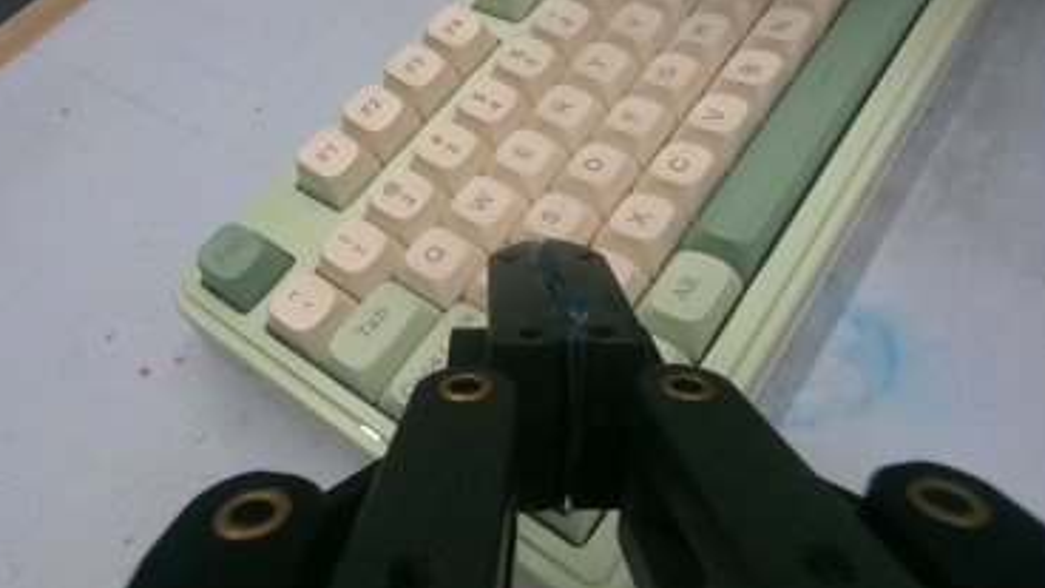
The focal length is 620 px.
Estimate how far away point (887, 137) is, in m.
0.15
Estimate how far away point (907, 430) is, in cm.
13.9
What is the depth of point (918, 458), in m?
0.14
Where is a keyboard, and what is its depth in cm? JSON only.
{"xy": [668, 129], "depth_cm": 16.3}
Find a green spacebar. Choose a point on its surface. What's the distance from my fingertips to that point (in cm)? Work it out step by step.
Where the fingertips would meet: pixel (536, 308), depth ~ 10.8 cm
Green spacebar: pixel (748, 211), depth ~ 14.3 cm
Ahead = object depth - fingertip depth = 14.3 - 10.8 = 3.5 cm
Right of the fingertips ~ 5.1 cm
Down from the fingertips ~ -2.4 cm
Distance = sqrt(ahead**2 + right**2 + down**2) = sqrt(3.5**2 + 5.1**2 + (-2.4)**2) = 6.6 cm
